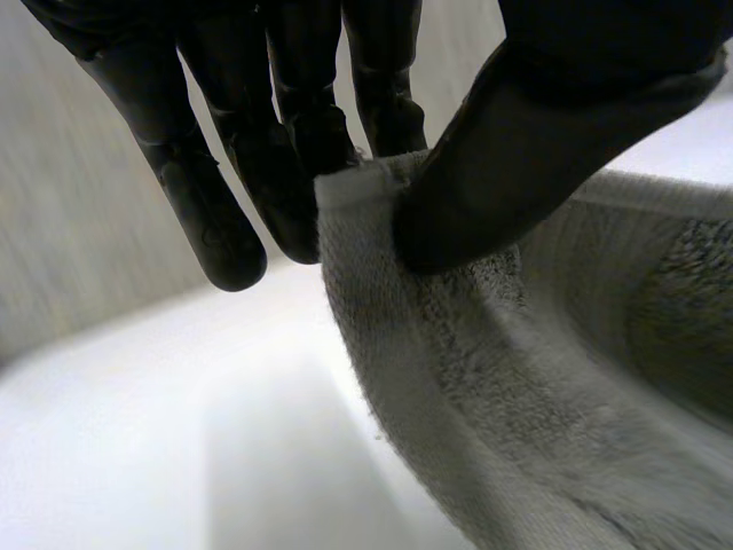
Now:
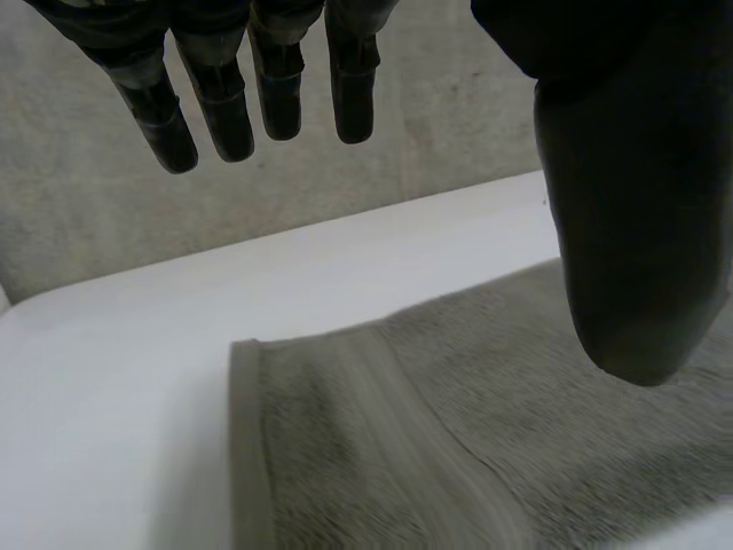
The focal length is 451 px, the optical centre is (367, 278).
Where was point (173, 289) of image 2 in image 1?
[165, 350]
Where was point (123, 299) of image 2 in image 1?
[113, 367]
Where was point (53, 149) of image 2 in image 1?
[18, 208]
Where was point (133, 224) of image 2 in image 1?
[116, 275]
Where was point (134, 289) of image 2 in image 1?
[124, 351]
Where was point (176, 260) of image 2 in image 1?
[167, 308]
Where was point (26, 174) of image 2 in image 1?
out of view
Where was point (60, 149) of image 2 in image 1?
[26, 207]
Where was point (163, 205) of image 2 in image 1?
[145, 252]
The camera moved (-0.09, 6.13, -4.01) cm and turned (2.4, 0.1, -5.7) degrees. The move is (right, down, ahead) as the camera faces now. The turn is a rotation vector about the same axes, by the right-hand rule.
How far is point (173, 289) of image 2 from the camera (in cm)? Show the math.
Match in image 1: (165, 350)
Lens distortion: small
Corrected for the turn = (165, 350) rotated by (-2.4, -0.1, 5.7) degrees = (156, 349)
Parallax in y = 349 - 289 = 60 px
Pixels from centre = 349 - 278 = 71 px
Depth = (focal length * move down - pixels from centre * move ahead) / parallax = (451 * 6.13 - 71 * (-4.01)) / 60 = (2764.63 - (-284.71)) / 60 = 3049.34 / 60 = 50.8 cm
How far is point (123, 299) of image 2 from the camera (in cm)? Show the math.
Match in image 1: (113, 367)
Lens distortion: small
Corrected for the turn = (113, 367) rotated by (-2.4, -0.1, 5.7) degrees = (101, 361)
Parallax in y = 361 - 299 = 62 px
Pixels from centre = 361 - 278 = 83 px
Depth = (focal length * move down - pixels from centre * move ahead) / parallax = (451 * 6.13 - 83 * (-4.01)) / 62 = (2764.63 - (-332.83)) / 62 = 3097.46 / 62 = 50.0 cm
